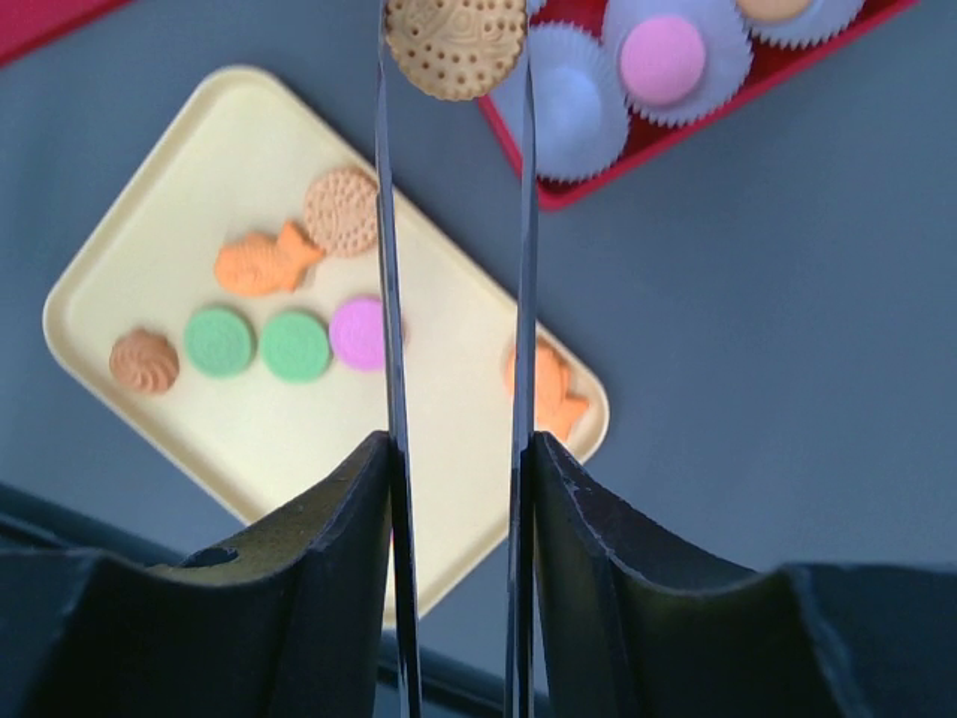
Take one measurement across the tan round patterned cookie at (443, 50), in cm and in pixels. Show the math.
True span ≈ 3.2 cm
Endpoints: (391, 50), (521, 50)
Apparent span = 521 − 391 = 130 px
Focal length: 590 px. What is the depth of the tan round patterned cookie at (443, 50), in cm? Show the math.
Depth = focal length × true span / apparent span = 590 × 3.2 / 130 = 14.5 cm
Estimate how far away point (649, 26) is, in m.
0.300
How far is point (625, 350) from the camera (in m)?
0.348
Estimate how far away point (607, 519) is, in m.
0.090
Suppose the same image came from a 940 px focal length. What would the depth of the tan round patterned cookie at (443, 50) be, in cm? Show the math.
Depth = focal length × true span / apparent span = 940 × 3.2 / 130 = 23.1 cm
